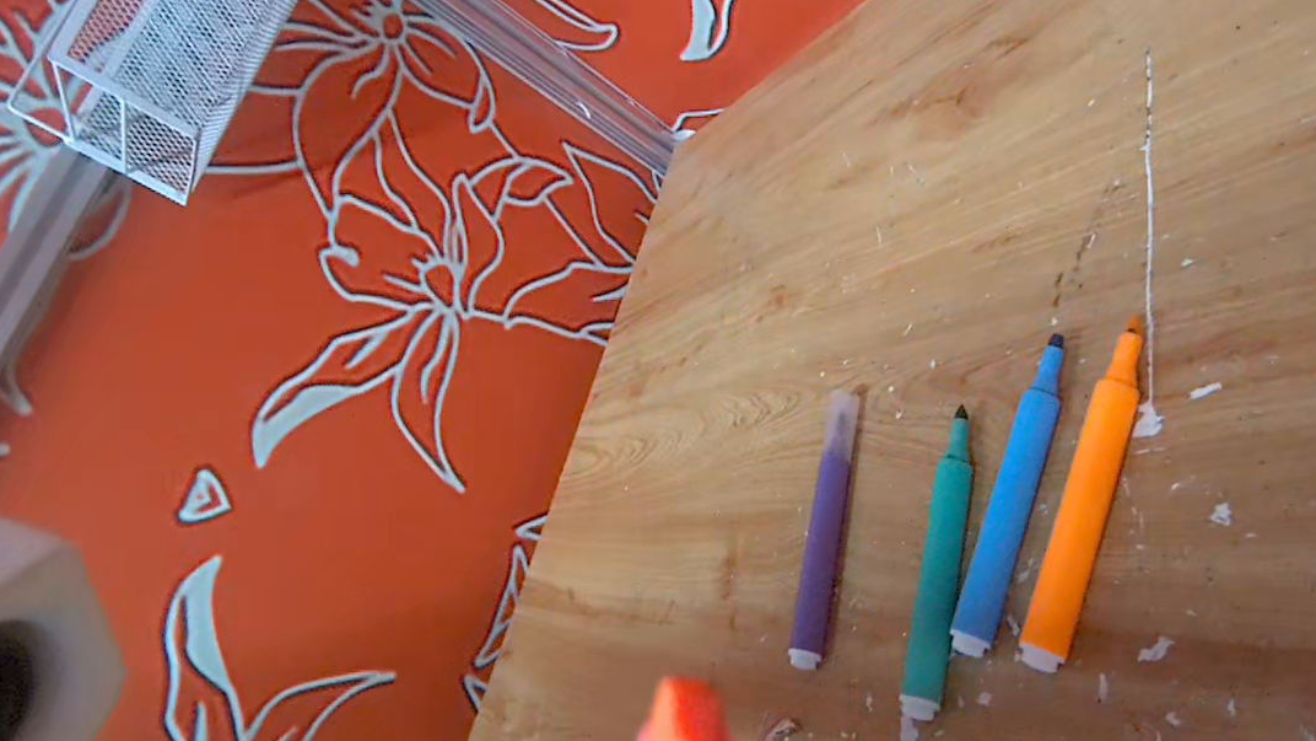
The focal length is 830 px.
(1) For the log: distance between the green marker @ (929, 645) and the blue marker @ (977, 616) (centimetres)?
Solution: 2.4 cm
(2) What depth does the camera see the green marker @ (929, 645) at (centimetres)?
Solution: 31.9 cm
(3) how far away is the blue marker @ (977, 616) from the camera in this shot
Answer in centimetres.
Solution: 30.6 cm
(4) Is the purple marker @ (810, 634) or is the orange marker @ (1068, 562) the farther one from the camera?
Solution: the purple marker
